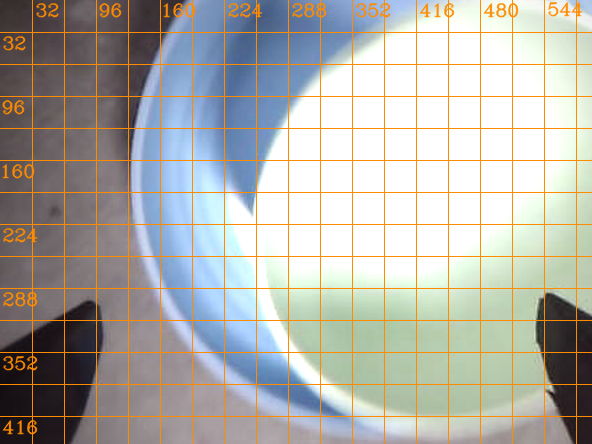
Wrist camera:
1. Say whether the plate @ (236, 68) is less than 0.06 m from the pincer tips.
nope
